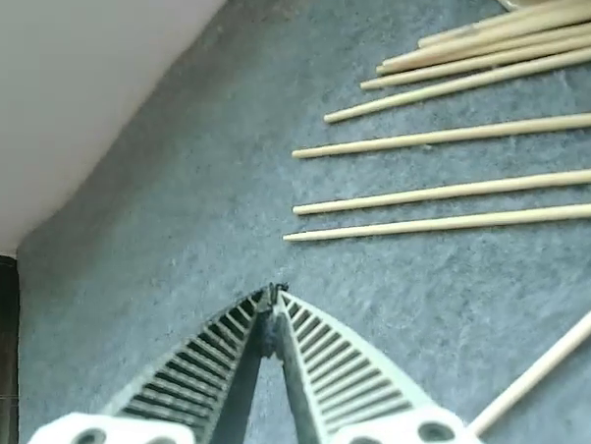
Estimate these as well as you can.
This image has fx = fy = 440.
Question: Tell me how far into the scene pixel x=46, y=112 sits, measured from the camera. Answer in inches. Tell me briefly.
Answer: From where the picture was taken, pixel x=46, y=112 is about 19 inches away.

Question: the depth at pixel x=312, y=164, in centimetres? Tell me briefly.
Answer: Looking through the camera, pixel x=312, y=164 is about 31 centimetres away.

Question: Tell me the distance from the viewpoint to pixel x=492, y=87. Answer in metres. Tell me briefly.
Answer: Pixel x=492, y=87 sits 0.24 metres from the camera.

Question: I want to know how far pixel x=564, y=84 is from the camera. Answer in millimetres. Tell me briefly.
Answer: From the lens, pixel x=564, y=84 is about 217 millimetres away.

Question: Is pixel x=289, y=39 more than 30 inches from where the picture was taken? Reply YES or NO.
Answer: NO

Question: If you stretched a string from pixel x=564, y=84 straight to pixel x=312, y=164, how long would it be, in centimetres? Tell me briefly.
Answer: The actual distance between pixel x=564, y=84 and pixel x=312, y=164 is close to 15 centimetres.

